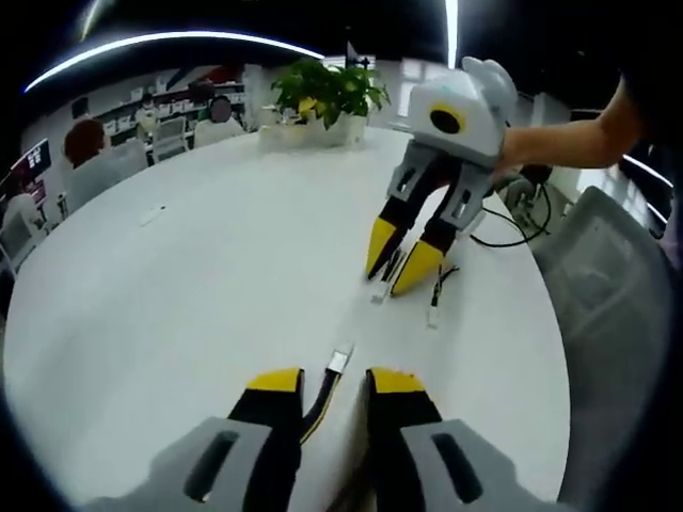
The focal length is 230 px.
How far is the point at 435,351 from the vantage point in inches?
5.67

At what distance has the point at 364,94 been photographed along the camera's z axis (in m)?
0.550

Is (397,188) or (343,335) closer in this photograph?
(343,335)

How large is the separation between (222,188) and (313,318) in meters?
0.329

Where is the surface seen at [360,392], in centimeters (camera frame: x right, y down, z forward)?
(1.2, 7.8, 12.0)

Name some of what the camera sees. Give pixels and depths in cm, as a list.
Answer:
- potted plant [323, 97]: 52.8 cm

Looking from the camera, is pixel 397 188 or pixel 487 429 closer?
pixel 487 429

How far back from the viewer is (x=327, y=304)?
173 millimetres

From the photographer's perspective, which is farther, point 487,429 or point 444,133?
point 444,133

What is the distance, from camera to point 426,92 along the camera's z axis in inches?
4.55

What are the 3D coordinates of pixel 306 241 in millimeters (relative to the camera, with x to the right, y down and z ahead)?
(-35, -22, 237)

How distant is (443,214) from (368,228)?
0.118 metres

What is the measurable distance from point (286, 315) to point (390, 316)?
0.079m

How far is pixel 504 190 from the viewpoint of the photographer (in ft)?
7.566

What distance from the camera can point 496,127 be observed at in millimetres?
108

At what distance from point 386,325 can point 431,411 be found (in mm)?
96

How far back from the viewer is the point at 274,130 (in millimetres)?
613

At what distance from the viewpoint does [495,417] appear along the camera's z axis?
9.8cm
